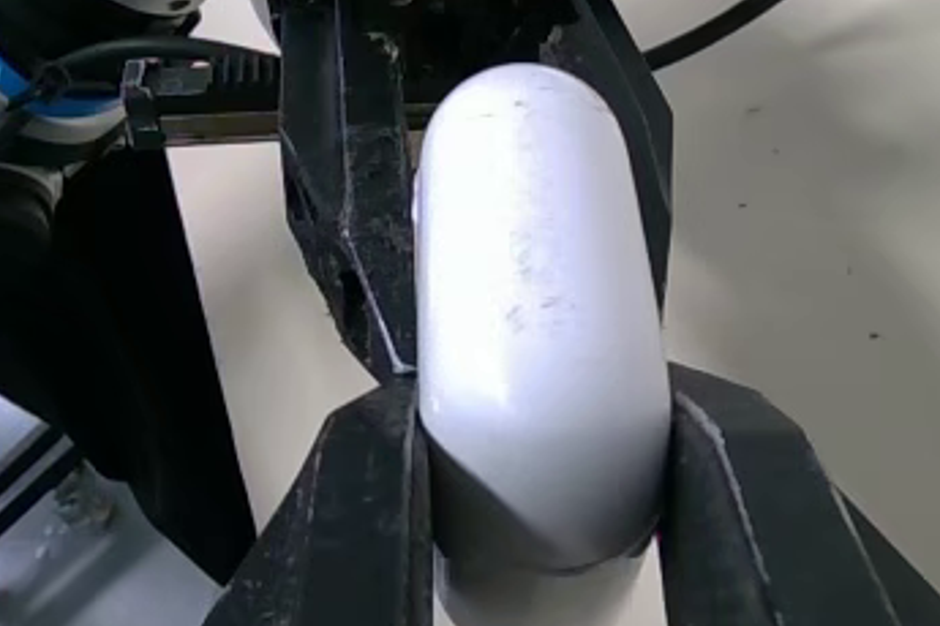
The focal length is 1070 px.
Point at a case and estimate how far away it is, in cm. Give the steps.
Pixel: (538, 341)
Edges: (417, 366), (662, 359)
Apparent size = √((662 − 417)² + (366 − 359)²) = 245 px
Actual size ≈ 2.0 cm
Distance from the camera = focal length × actual size / apparent size = 1070 × 2.0 / 245 = 8.7 cm
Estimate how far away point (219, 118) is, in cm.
18.3
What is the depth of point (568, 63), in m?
0.154
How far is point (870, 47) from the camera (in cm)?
24.9
